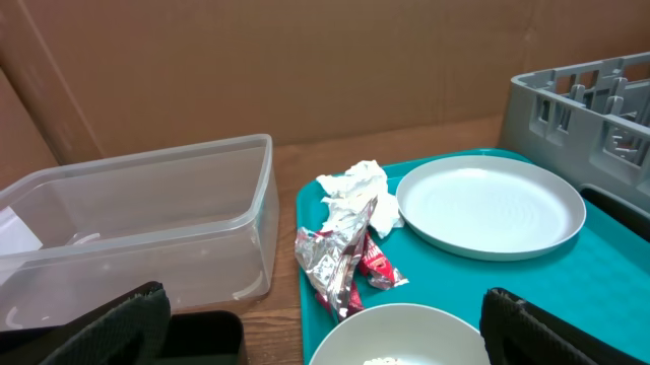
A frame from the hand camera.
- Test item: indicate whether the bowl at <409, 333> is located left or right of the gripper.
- I'm going with right.
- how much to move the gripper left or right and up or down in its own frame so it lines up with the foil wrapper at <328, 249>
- Shift 0.3 cm to the right and 10.7 cm down.
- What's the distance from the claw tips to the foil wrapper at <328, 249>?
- That's about 19.5 cm.
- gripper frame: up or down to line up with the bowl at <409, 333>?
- For pointing at the bowl at <409, 333>, the required vertical shift in the gripper's own frame is down.
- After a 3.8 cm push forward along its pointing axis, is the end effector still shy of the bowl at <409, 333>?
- yes
